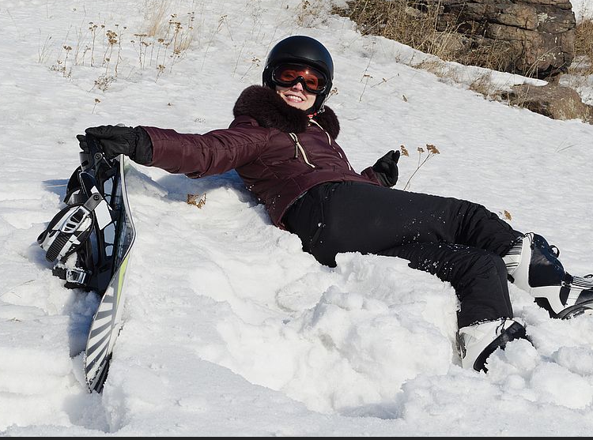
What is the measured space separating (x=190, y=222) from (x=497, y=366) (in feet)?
6.04

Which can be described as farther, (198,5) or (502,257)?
(198,5)

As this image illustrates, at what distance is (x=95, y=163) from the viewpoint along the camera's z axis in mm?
2801

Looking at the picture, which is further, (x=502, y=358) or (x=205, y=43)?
(x=205, y=43)

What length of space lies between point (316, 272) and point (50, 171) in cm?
184

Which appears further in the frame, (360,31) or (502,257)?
(360,31)

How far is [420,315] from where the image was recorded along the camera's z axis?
2435mm

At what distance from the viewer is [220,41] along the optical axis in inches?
317

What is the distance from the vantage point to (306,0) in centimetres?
1031

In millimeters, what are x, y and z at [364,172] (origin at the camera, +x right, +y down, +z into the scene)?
(444, -311, 3900)

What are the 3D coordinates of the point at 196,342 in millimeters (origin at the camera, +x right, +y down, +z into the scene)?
(-353, 433, 2084)

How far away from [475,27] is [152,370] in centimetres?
887

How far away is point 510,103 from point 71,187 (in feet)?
21.5

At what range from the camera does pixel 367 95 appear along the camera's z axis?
7.19 metres

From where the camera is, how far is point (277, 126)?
3.40 m

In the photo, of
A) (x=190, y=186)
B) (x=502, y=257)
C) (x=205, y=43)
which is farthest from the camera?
(x=205, y=43)

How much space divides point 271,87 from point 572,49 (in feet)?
25.1

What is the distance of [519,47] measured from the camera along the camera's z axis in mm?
9200

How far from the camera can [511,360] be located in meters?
2.19

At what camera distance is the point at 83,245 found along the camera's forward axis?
8.24 ft

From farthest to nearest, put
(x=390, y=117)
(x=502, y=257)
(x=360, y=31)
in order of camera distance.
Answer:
(x=360, y=31) → (x=390, y=117) → (x=502, y=257)

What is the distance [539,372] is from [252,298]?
1248 millimetres

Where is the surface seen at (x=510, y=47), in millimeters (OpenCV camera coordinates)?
(3296, -2655, 9178)
